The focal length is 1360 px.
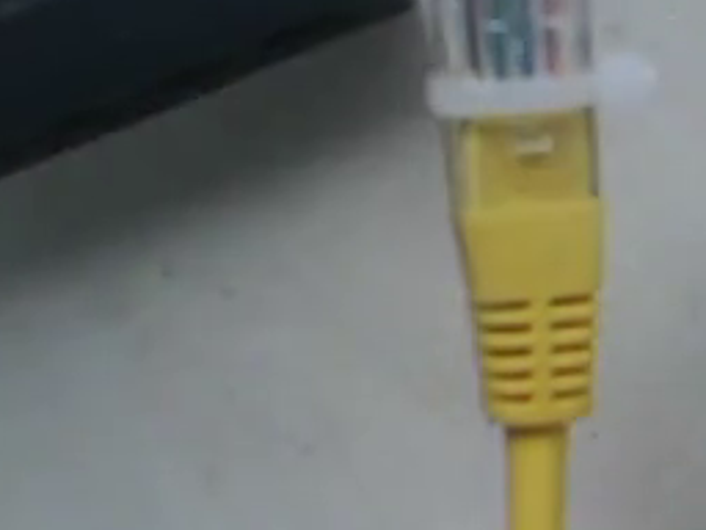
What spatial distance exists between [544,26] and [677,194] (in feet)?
0.245

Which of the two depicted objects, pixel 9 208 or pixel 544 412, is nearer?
pixel 544 412

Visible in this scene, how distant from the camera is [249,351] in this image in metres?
0.180

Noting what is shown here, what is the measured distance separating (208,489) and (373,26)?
6.4 centimetres

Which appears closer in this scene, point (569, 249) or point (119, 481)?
point (569, 249)

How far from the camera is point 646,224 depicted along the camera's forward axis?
17.2cm

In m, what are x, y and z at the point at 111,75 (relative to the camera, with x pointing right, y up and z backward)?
(-0.027, 0.021, -0.159)

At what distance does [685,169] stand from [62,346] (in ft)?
0.276

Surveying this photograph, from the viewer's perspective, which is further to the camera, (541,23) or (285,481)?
(285,481)

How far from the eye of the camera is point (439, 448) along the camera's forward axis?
0.177 m

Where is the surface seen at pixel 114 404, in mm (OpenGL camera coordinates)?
(-31, -18, -183)

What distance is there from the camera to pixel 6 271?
18.5 centimetres

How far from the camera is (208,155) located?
18.0cm

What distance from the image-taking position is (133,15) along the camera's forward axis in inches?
6.21

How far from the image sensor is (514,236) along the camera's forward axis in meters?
0.105

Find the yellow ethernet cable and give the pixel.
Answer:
[528, 305]

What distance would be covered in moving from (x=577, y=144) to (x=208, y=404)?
0.295 ft

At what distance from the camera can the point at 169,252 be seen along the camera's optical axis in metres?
0.181
